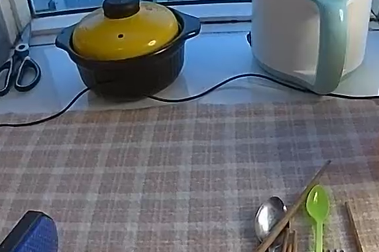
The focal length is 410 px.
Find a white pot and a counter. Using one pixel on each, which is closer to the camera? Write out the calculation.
White pot: pixel (311, 16), depth: about 47.4 cm
Counter: pixel (102, 188), depth: about 41.5 cm
Depths: 41.5 < 47.4
Closer: counter
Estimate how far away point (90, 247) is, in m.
0.358
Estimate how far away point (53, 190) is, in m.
0.412
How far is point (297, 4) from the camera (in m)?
0.475
